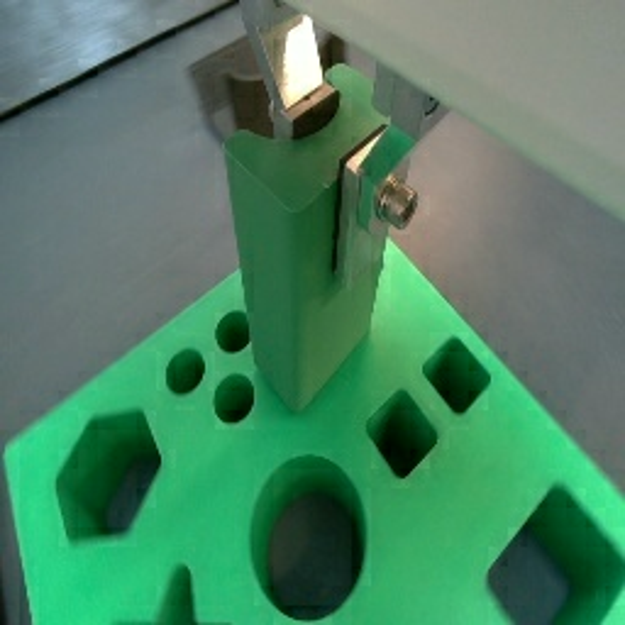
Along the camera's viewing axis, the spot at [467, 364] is 0.21 m out.
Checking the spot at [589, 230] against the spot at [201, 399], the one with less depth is the spot at [201, 399].
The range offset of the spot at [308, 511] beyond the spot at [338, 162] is 0.09 m.
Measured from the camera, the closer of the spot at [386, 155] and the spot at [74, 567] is the spot at [386, 155].
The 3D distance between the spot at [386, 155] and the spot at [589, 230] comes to 0.27 m.
